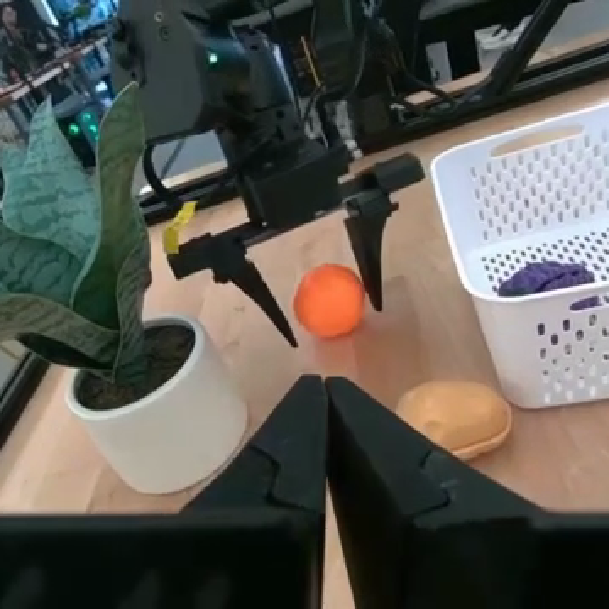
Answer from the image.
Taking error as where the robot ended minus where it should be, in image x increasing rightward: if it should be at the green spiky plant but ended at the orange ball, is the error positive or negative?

positive

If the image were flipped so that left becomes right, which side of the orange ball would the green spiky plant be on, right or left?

right

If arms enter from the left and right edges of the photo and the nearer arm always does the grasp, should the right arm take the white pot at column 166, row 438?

no

